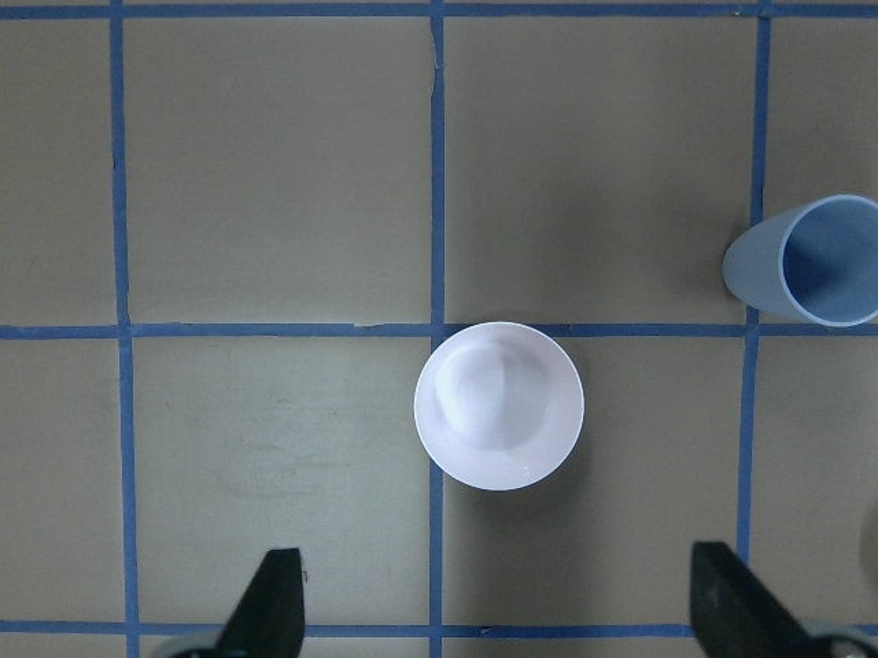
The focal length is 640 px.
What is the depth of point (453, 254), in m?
0.485
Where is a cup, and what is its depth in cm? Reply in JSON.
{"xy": [805, 263], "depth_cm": 46.3}
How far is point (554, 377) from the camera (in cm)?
46.9
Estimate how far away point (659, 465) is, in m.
0.495
